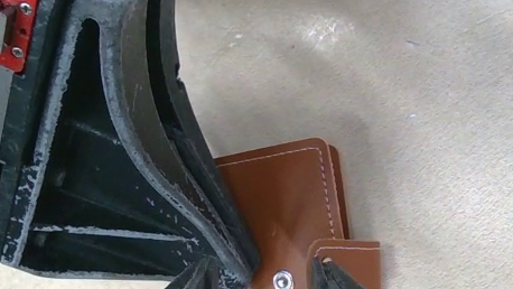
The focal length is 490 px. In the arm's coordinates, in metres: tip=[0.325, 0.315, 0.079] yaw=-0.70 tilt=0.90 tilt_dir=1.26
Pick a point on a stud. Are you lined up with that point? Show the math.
Stud: at (281, 279)
Spot straight below the gripper: (307, 235)
Gap right in the image ≈ -0.009 m
Gap up in the image ≈ -0.017 m
Image right, in the arm's axes = (cos(yaw), sin(yaw)) = (cos(-0.70), sin(-0.70)) = (0.765, -0.644)
Image up, in the arm's axes = (-sin(yaw), cos(yaw)) = (0.644, 0.765)
Move = gap right × image right + gap up × image up = -0.009 × (0.765, -0.644) + (-0.017) × (0.644, 0.765) = (-0.018, -0.007) m
Target = tip + move = (0.325, 0.315) + (-0.018, -0.007) = (0.307, 0.308) m
Distance to move = √((-0.018)² + (-0.007)²) = 0.019 m
Lined up (within 0.02 m)? 0.019 < 0.02, so yes
